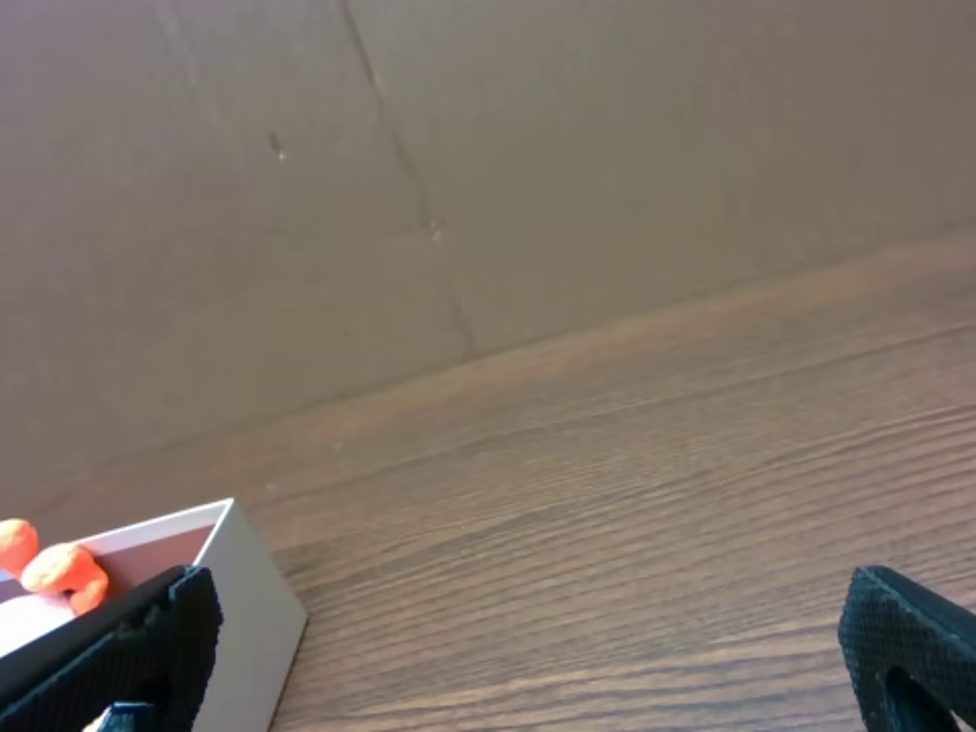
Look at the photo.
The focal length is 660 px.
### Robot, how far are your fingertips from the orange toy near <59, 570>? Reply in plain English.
Straight-line range from the fingertips to the orange toy near <59, 570>: 34.8 cm.

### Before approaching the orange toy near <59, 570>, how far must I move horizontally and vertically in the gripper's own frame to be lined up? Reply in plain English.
The alignment correction needed for the orange toy near <59, 570> in the gripper frame is 24.0 cm to the left and 16.7 cm down.

